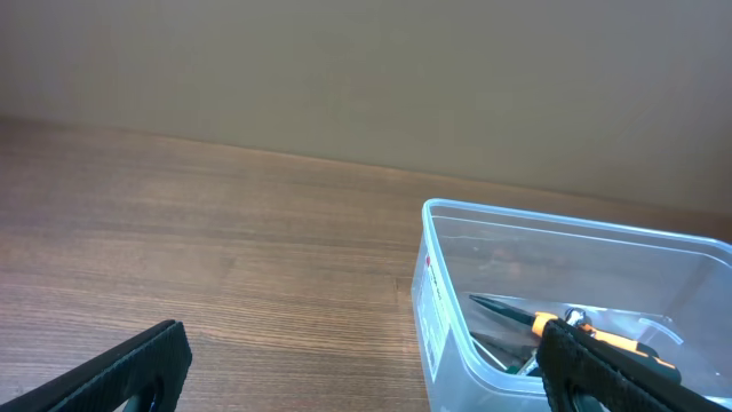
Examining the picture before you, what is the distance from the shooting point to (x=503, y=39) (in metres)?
0.527

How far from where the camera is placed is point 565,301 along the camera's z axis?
0.389m

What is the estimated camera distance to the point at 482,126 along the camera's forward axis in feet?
1.955

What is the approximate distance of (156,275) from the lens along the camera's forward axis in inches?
12.99

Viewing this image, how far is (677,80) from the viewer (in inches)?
22.15

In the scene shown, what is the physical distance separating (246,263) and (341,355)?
13.6cm

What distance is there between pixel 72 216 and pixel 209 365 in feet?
0.806

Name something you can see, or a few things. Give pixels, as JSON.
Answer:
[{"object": "orange-handled pliers", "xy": [595, 335]}]

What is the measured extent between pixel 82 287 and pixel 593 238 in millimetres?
453

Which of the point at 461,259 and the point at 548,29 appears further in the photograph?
the point at 548,29

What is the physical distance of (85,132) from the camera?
552 mm

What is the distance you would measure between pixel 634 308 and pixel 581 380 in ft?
1.318

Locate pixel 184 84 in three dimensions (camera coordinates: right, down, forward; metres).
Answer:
(-0.273, -0.185, 0.553)

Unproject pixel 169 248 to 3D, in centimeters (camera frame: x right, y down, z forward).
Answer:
(-19.4, 4.1, 36.3)

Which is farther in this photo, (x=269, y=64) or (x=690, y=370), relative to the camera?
(x=269, y=64)

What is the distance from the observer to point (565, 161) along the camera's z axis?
0.633 m

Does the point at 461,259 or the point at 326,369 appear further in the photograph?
the point at 461,259

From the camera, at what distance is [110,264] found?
33.1cm
